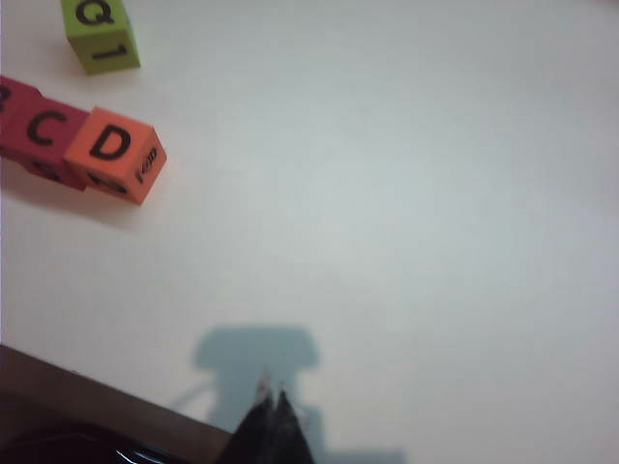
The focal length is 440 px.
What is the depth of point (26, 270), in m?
0.350
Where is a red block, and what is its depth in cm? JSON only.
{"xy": [42, 130], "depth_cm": 34.0}
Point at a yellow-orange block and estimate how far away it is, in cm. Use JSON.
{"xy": [117, 154], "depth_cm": 33.9}
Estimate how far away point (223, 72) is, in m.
0.437
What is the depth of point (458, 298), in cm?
37.6
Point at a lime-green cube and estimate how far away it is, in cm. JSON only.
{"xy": [98, 24], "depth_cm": 38.2}
